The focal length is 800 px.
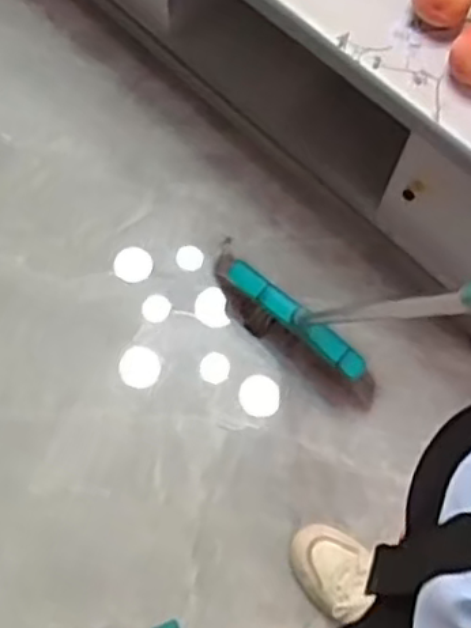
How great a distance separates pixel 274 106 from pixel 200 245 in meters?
0.276

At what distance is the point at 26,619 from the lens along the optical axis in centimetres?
116.7

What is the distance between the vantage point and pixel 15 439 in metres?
1.220

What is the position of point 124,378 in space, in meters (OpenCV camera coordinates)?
(-0.175, 0.098, 1.279)

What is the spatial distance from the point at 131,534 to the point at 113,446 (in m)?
0.126

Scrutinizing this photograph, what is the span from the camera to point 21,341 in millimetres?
1270

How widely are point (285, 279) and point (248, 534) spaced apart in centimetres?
39.1

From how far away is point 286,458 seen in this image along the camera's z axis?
4.133 feet

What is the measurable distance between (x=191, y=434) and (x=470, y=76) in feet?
2.196

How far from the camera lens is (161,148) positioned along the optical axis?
1.387m

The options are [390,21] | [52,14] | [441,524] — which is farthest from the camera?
[52,14]

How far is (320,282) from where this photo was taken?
1345mm

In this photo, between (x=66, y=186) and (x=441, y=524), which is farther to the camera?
(x=66, y=186)

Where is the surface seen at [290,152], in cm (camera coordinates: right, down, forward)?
(8.9, -26.0, 128.1)

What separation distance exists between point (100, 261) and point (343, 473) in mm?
508

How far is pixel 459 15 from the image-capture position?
36.03 inches

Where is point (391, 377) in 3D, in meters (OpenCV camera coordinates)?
(0.234, 0.090, 1.277)

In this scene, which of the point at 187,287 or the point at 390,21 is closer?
the point at 390,21

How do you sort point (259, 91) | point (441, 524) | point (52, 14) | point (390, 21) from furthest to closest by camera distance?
point (52, 14) > point (259, 91) > point (390, 21) > point (441, 524)

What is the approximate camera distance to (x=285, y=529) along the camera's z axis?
122.7 cm

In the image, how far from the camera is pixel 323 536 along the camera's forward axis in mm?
1176

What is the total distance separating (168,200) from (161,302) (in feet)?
0.576

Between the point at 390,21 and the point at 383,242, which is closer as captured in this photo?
the point at 390,21
